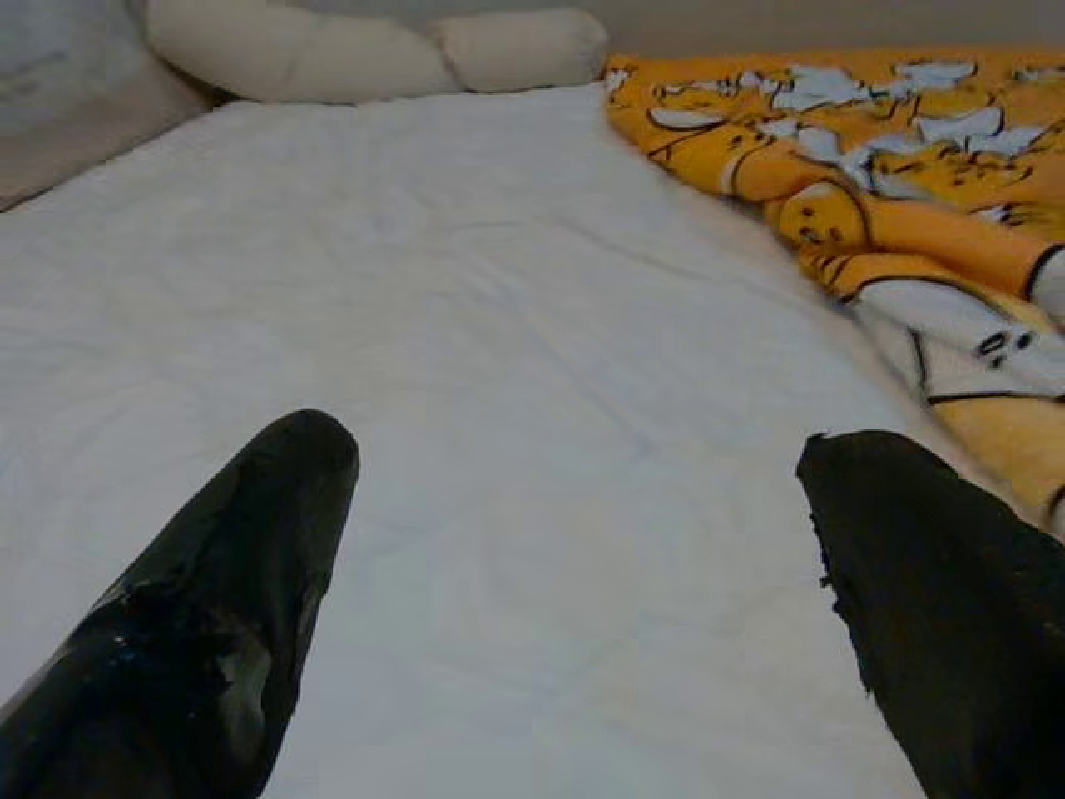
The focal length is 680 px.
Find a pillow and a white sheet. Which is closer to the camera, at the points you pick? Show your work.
Pillow: pixel (571, 40), depth ≈ 110.6 cm
White sheet: pixel (583, 370), depth ≈ 48.0 cm
Compare the depths: 48.0 < 110.6
Closer to the camera: white sheet
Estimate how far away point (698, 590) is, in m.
0.329
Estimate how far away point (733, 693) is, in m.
0.288
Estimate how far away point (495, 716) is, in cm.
29.0
